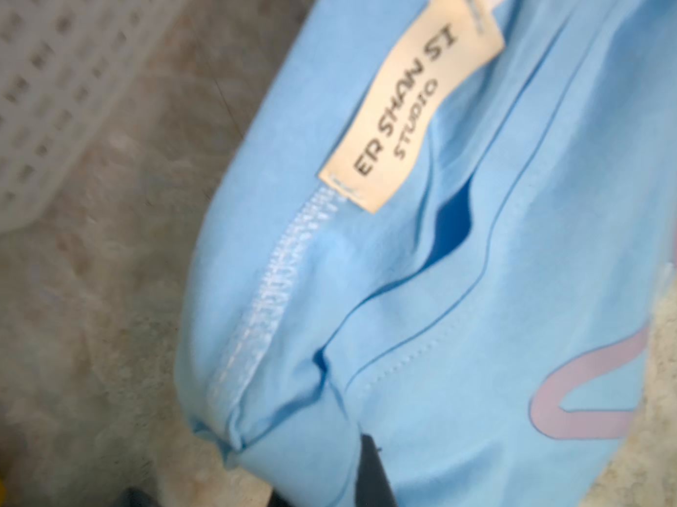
* **pixel (352, 160) distance from lens:** 66 mm
* **which farther pixel (107, 378) or pixel (555, 166):** pixel (107, 378)
* **spatial distance pixel (128, 394) to pixel (402, 123):** 151 mm
* **pixel (128, 394) camera distance:** 139 mm
* **camera proximity pixel (294, 236) vs pixel (546, 436):** pixel (294, 236)
* **pixel (555, 166) → pixel (352, 160) length:** 73 mm
* **Distance (pixel (107, 378), pixel (294, 236)):** 128 mm
